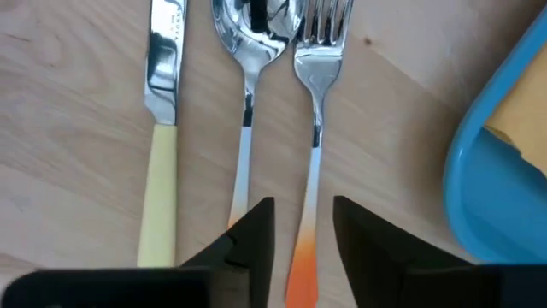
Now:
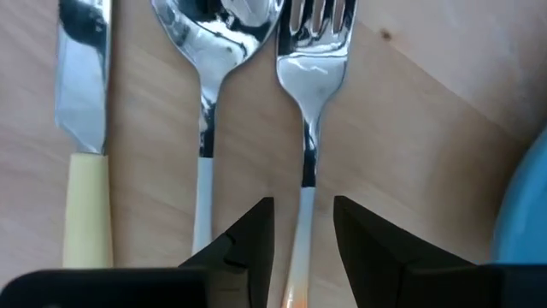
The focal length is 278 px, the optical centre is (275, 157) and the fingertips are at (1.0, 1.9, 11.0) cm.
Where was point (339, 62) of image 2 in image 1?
[336, 61]
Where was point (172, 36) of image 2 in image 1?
[227, 43]
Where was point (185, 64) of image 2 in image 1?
[233, 63]
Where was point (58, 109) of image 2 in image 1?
[146, 94]
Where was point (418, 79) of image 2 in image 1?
[390, 73]
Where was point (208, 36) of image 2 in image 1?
[255, 44]
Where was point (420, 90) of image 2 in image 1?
[392, 80]
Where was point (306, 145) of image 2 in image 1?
[315, 121]
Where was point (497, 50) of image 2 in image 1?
[443, 51]
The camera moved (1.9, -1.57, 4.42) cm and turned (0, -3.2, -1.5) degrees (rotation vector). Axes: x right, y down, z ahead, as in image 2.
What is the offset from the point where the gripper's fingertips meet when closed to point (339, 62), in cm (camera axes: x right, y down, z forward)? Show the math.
In image 1: (336, 61)
Lens distortion: small
Without the rotation = (336, 61) rotated by (0, 3.2, 1.5) degrees = (355, 61)
Disparity in x = 355 − 339 = 16 px
Pixels from centre = 355 − 275 = 80 px
Depth = (focal length × move right − pixels from centre × move ahead) ÷ disparity = (278 × 1.9 − 80 × 4.42) ÷ 16 = (528.2 − 353.6) ÷ 16 = 174.6 ÷ 16 = 10.9 cm
Right of the camera = (x − centre x) × depth ÷ focal length = (339 − 275) × 10.9 ÷ 278 = 2.5 cm
Down from the camera = (y − centre y) × depth ÷ focal length = (62 − 157) × 10.9 ÷ 278 = -3.7 cm
Offset = (right, down, depth) − fingertips = (2.5, -3.7, 10.9) − (1.0, 1.9, 11.0) = (1.5, -5.6, -0.1) cm
Would closing now pinch that exact spot? no
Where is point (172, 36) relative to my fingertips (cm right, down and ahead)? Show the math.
In image 1: (227, 43)
Lens distortion: small
Without the rotation = (227, 43) rotated by (0, 3.2, 1.5) degrees = (246, 43)
Disparity in x = 246 − 172 = 74 px
Pixels from centre = 246 − 275 = -29 px
Depth = (focal length × move right − pixels from centre × move ahead) ÷ disparity = (278 × 1.9 − (-29) × 4.42) ÷ 74 = (528.2 − (-128.18)) ÷ 74 = 656.38 ÷ 74 = 8.9 cm
Right of the camera = (x − centre x) × depth ÷ focal length = (172 − 275) × 8.9 ÷ 278 = -3.3 cm
Down from the camera = (y − centre y) × depth ÷ focal length = (36 − 157) × 8.9 ÷ 278 = -3.9 cm
Offset = (right, down, depth) − fingertips = (-3.3, -3.9, 8.9) − (1.0, 1.9, 11.0) = (-4.3, -5.8, -2.1) cm
Would closing now pinch that exact spot? no
